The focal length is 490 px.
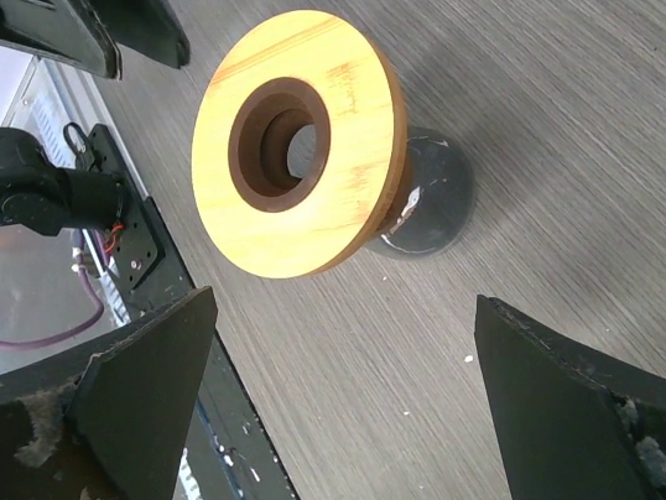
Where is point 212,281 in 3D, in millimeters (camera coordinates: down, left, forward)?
(29, 112, 454)

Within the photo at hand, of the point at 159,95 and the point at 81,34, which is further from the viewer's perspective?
the point at 159,95

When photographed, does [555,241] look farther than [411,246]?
No

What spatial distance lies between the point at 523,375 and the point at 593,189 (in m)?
0.200

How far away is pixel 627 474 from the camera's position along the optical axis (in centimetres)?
6.7

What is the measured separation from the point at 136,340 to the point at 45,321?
0.645 meters

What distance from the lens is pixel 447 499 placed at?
0.314 meters

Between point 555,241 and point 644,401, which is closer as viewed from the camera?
point 644,401

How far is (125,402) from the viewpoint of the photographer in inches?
3.76

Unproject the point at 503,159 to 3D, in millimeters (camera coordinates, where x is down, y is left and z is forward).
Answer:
(-57, -106, 297)

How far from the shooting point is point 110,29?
26.3cm

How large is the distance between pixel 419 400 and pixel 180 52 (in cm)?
25.7

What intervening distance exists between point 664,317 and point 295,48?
22.9 cm

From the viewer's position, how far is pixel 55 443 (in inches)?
2.89

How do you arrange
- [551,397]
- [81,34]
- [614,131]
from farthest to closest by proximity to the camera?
[614,131], [81,34], [551,397]

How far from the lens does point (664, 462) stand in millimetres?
59

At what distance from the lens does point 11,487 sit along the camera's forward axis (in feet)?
0.215

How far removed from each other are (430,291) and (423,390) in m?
0.067

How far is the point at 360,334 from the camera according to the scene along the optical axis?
357 millimetres

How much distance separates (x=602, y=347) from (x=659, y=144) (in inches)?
4.47

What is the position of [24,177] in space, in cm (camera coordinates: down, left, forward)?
(-6.3, 26.7, 42.5)

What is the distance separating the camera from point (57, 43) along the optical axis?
22.9 centimetres

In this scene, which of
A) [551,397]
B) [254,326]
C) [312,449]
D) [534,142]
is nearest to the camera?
[551,397]
